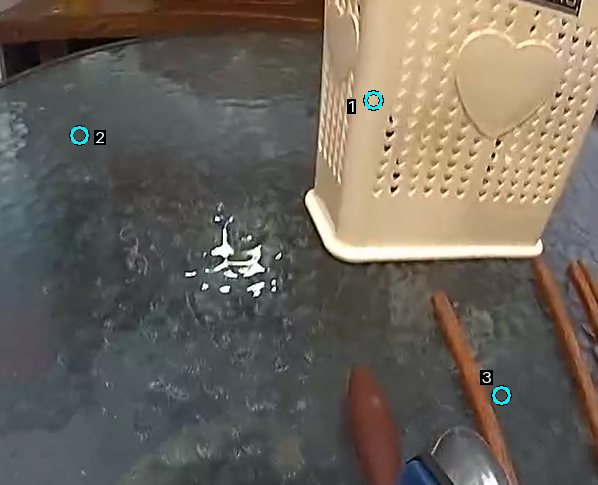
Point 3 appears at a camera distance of 208 millimeters.
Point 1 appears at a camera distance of 216 millimeters.
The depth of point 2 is 351 millimeters.
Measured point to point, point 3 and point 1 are 130 millimeters apart.
